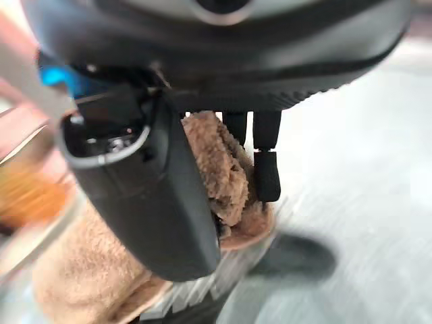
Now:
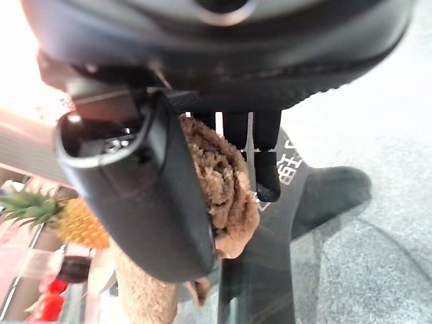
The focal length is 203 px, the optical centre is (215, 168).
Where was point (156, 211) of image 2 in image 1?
on the gripper
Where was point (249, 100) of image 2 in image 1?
on the gripper
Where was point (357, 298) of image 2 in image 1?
out of view
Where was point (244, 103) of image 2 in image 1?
on the gripper
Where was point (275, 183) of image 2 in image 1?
on the gripper
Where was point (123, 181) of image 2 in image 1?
on the gripper
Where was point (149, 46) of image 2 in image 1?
on the gripper
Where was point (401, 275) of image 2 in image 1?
out of view
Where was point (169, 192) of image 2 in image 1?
on the gripper
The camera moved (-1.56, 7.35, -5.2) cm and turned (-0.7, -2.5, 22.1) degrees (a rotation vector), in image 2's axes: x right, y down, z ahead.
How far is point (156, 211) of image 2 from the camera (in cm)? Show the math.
In image 1: it moves with the camera, so can't triangulate
Estimated depth ≈ 6.6 cm
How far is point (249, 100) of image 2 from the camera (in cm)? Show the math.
In image 1: it moves with the camera, so can't triangulate
Estimated depth ≈ 7.8 cm
